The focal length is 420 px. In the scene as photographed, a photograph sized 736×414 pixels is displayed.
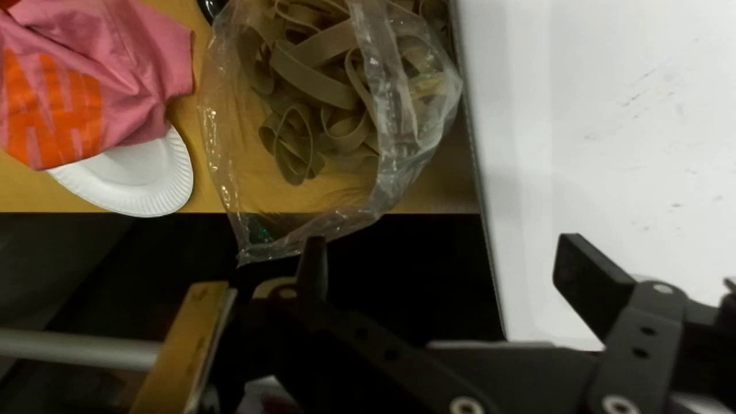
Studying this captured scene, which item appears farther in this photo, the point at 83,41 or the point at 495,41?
the point at 83,41

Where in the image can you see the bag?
(394,169)

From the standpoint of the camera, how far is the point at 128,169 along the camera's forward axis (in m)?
0.535

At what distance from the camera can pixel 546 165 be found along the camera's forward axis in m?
0.243

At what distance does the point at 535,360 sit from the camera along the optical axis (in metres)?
0.087

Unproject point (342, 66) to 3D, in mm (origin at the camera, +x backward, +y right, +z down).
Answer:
(-219, -13, -73)

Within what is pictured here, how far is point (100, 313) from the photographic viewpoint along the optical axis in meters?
0.817

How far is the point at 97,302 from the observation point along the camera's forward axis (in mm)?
826

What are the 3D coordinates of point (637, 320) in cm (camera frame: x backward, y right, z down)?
(-9.1, 5.8, 2.4)

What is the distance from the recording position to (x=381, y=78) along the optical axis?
17.8cm

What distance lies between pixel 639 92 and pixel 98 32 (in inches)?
16.25

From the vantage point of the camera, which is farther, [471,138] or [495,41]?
[471,138]

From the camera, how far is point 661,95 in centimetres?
21.1

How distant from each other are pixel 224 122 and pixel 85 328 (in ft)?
2.543

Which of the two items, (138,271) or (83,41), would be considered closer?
(83,41)

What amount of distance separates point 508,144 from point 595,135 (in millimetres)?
46

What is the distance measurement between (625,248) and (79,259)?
3.026 ft

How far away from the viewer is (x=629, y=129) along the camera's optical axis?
8.83 inches
